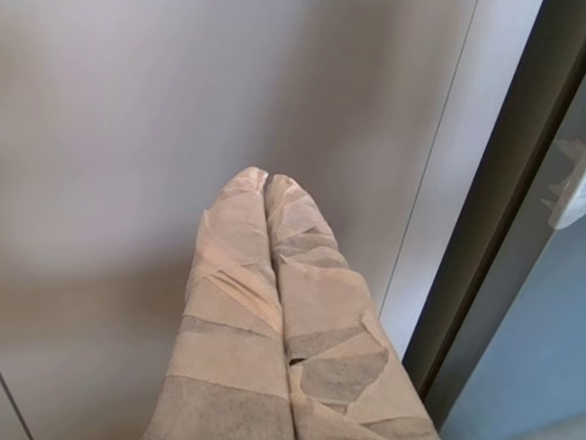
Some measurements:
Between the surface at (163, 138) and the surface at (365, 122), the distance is 19 centimetres.
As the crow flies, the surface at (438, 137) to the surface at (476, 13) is 12 centimetres.
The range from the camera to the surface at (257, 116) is 48 centimetres.
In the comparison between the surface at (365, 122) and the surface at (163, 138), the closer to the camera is the surface at (163, 138).
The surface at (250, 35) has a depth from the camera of 42 centimetres.
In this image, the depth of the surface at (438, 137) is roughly 59 centimetres.
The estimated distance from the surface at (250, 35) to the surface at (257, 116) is 7 centimetres.
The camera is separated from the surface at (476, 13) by 50 centimetres.
